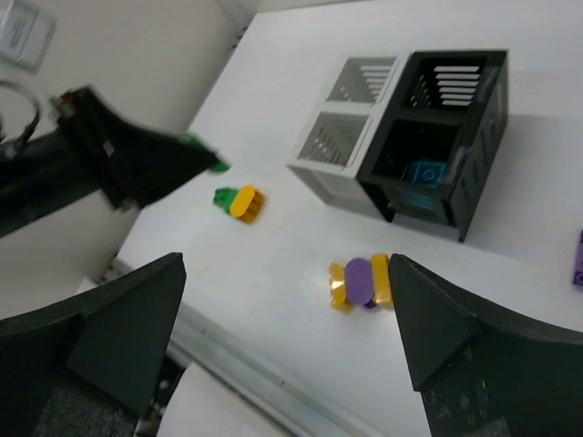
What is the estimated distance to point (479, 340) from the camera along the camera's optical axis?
0.074 metres

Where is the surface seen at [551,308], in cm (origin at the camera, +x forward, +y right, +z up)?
(38.1, 27.1, -9.9)

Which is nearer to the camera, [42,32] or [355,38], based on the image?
[42,32]

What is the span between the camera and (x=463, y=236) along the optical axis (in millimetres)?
442

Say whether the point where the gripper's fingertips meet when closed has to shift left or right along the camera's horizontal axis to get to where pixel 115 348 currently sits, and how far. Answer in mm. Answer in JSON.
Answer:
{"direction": "left", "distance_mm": 43}

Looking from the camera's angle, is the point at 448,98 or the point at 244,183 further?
the point at 244,183

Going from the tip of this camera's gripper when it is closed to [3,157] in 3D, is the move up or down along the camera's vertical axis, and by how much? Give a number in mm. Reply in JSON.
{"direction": "up", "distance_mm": 61}

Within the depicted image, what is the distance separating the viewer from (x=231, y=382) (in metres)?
0.531

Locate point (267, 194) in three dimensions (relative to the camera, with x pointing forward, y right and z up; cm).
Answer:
(64.4, -5.8, 3.9)

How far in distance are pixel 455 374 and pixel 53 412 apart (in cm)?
8.9

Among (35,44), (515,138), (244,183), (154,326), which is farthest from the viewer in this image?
(244,183)

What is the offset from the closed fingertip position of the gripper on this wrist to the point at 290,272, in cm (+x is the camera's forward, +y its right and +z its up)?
(40.7, -0.9, -6.9)

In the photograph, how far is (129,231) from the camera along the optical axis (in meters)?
0.831

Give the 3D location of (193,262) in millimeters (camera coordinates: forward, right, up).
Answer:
(666, -197, -87)

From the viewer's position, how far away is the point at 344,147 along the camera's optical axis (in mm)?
540

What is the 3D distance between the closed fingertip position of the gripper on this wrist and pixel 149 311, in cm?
5.6

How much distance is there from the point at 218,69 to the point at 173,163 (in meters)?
0.717

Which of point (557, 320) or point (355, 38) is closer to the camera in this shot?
point (557, 320)

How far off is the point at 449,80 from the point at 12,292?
2.807ft

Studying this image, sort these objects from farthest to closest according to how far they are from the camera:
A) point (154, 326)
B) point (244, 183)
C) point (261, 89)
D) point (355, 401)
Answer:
point (261, 89)
point (244, 183)
point (355, 401)
point (154, 326)

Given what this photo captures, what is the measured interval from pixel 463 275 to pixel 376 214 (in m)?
0.146

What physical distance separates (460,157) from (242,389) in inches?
16.84

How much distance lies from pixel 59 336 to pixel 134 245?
2.515 feet

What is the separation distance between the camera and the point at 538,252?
0.407m

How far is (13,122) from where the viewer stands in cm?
63.5

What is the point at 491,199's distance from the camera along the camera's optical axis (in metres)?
0.455

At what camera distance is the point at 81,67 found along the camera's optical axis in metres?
0.696
